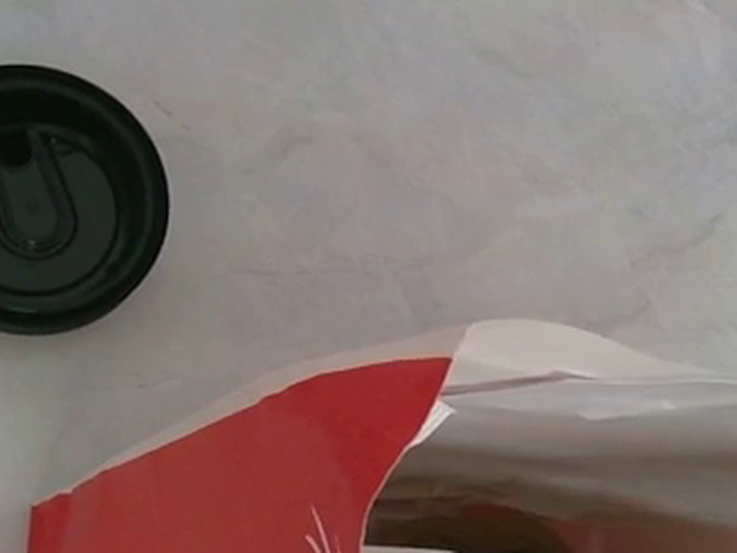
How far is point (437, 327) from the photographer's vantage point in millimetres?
410

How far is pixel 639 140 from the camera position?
1.716ft

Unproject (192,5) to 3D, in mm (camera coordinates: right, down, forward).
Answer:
(-76, -117, 389)

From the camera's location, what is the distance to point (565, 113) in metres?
0.50

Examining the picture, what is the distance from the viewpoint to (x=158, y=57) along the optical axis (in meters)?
0.37

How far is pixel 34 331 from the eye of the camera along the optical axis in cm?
29.5

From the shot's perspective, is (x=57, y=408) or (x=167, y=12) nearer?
(x=57, y=408)

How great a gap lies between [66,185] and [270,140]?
10.2cm

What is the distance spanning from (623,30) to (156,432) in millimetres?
377

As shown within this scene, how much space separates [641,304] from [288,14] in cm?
24.2

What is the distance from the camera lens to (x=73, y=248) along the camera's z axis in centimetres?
31.3

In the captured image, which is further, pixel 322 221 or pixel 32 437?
pixel 322 221

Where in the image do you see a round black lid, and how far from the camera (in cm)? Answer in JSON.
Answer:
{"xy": [25, 196], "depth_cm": 30.9}

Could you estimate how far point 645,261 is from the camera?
0.50 m

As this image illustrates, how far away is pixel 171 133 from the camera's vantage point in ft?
1.20

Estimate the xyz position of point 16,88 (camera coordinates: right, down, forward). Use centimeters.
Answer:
(-11.8, -6.3, 29.8)

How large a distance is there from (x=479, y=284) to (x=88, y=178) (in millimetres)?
194
